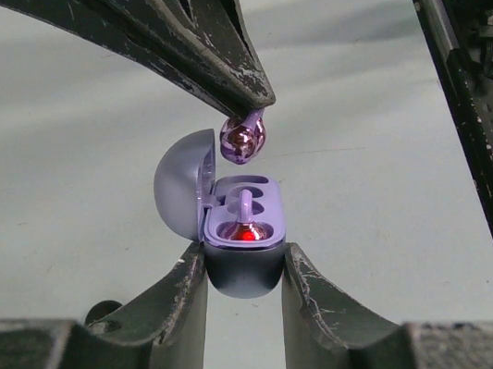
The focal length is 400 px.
Is the 40 millimetres finger gap wide enough to fit the tiny lavender earbud at (243, 133)? True or false?
=> True
For the tiny lavender earbud at (243, 133) to reach the lavender oval charging case at (197, 200), which vertical direction in the image does it need to move?
=> Down
